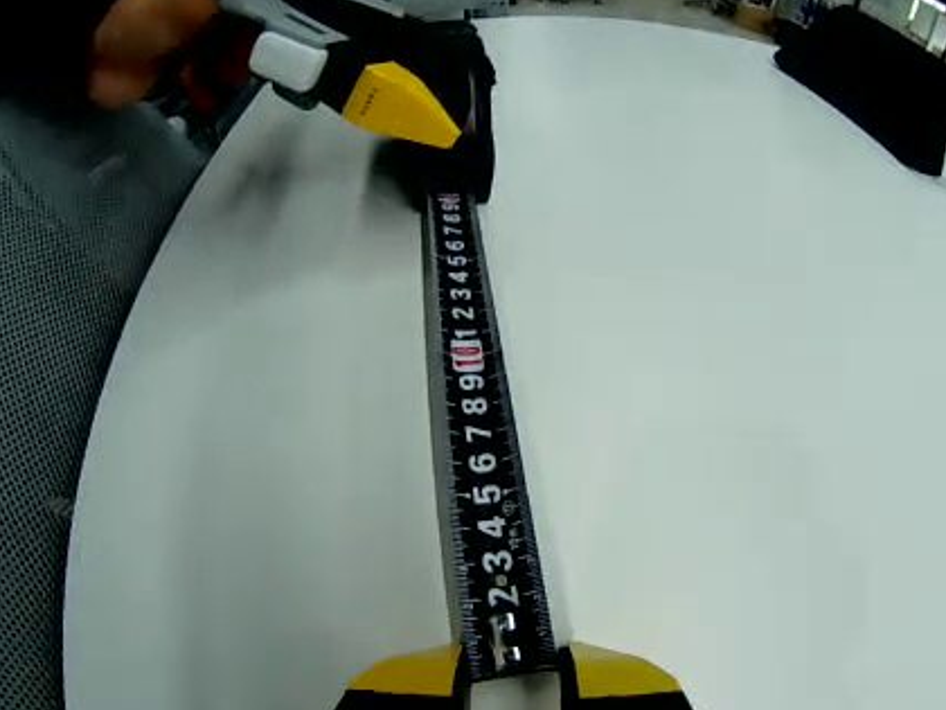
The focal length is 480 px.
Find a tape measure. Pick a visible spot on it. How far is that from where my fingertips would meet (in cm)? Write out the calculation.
Where the fingertips would meet: at (514, 641), depth ~ 12.5 cm
Tape measure: at (489, 539), depth ~ 13.1 cm
Forward = object depth - fingertip depth = 13.1 - 12.5 = 0.6 cm
Right of the fingertips ~ -0.7 cm
Down from the fingertips ~ -2.9 cm
Straight-line distance = sqrt(forward**2 + right**2 + down**2) = sqrt(0.6**2 + (-0.7)**2 + (-2.9)**2) = 3.0 cm
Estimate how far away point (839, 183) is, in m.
0.242
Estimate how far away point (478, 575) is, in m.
0.125
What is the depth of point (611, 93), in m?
0.289
